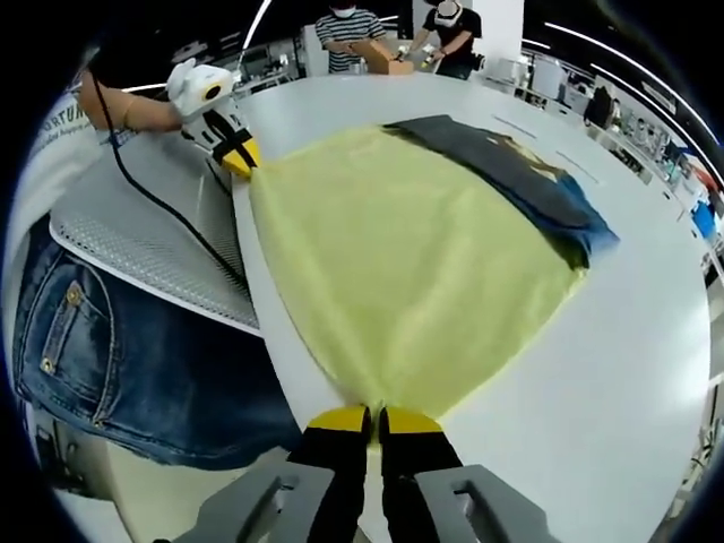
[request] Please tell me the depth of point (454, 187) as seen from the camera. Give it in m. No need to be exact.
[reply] 0.22 m
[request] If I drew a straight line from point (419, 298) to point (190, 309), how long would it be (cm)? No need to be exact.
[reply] 15 cm
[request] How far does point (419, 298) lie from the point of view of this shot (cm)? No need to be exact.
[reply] 15 cm
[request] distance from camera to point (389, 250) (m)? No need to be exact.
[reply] 0.18 m
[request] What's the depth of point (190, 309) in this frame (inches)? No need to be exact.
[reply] 5 in
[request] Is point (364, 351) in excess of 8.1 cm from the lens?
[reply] yes
